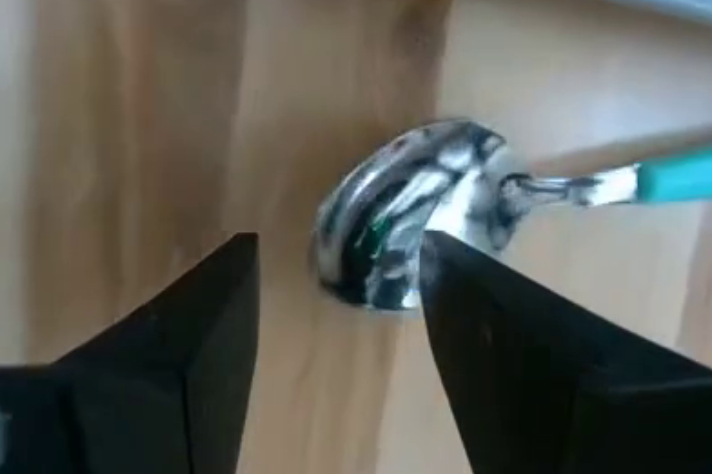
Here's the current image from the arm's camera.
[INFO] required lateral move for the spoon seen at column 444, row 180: right
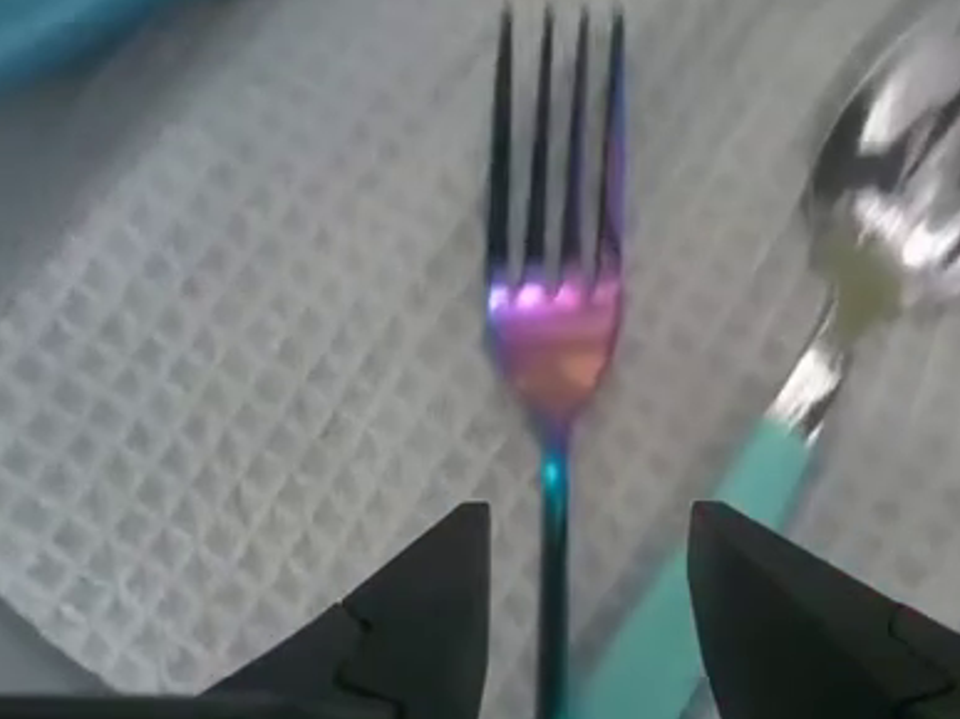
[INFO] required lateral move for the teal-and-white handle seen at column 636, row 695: right
